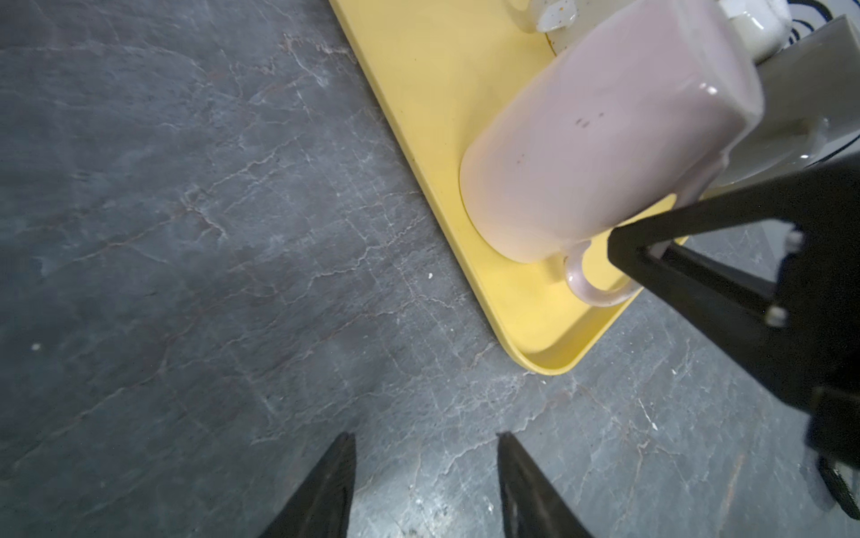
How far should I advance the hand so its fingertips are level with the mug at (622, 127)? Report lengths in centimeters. approximately 5.4 cm
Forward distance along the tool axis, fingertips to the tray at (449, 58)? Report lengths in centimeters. approximately 16.5 cm
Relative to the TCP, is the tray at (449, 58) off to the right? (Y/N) Y
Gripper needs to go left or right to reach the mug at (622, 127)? right
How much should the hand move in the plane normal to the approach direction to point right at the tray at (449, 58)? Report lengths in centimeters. 1.7 cm right, then 11.6 cm up
